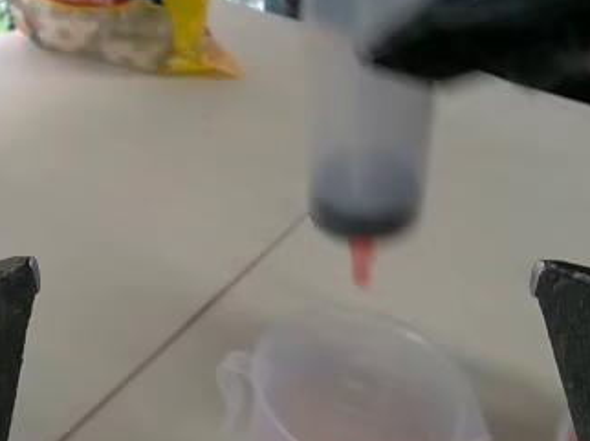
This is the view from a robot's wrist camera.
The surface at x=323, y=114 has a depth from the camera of 211 millimetres.
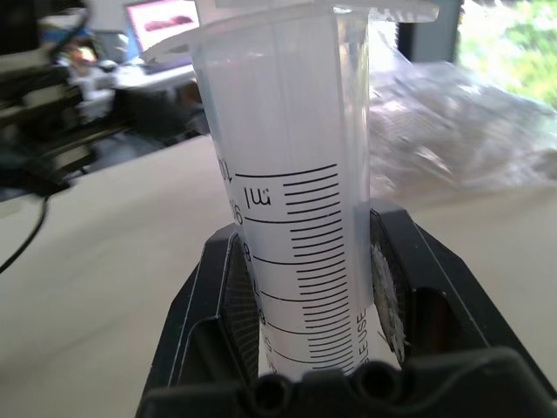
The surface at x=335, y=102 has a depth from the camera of 69 millimetres.
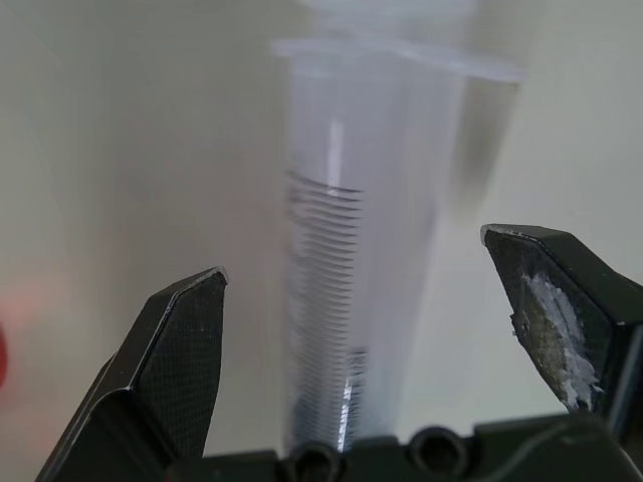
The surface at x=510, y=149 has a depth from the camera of 109 millimetres.
